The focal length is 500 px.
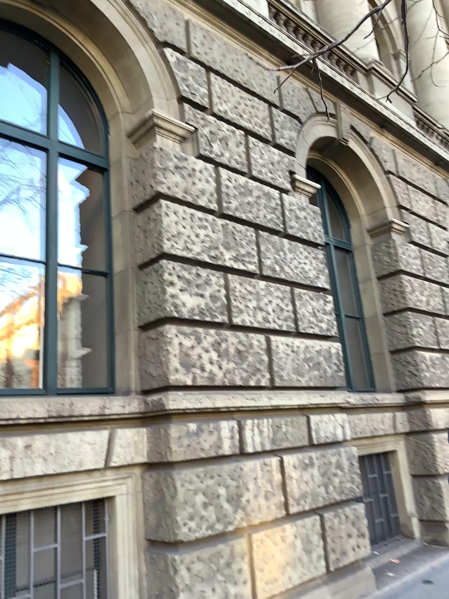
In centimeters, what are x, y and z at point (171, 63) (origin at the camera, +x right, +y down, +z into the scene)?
(-47, -205, 445)

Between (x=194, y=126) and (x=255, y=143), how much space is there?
0.78 metres

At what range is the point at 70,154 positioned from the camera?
418 centimetres

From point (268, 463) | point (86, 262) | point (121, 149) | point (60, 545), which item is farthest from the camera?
point (86, 262)

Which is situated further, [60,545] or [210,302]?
[210,302]

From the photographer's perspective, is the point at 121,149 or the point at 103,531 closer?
the point at 103,531

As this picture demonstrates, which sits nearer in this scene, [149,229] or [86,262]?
[149,229]

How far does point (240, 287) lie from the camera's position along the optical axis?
431cm

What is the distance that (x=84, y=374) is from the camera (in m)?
4.75

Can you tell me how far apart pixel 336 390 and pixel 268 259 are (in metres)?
1.48

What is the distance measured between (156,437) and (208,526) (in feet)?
2.32

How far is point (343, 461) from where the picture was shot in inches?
185

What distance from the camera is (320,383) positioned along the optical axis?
4.74 metres

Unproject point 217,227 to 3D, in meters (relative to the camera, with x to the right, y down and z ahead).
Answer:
(-0.05, -0.57, 4.30)

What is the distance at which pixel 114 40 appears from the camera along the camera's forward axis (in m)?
4.27

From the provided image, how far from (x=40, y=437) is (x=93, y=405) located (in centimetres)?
40

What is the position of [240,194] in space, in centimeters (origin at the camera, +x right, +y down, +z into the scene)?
(16, -92, 464)

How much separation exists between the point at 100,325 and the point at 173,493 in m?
1.86

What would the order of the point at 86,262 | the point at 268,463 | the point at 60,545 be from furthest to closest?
the point at 86,262
the point at 268,463
the point at 60,545

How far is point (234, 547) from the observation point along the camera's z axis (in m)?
3.55

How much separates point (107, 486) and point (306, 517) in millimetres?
1736

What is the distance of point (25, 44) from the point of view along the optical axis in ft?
13.7

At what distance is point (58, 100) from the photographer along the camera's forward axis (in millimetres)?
4254
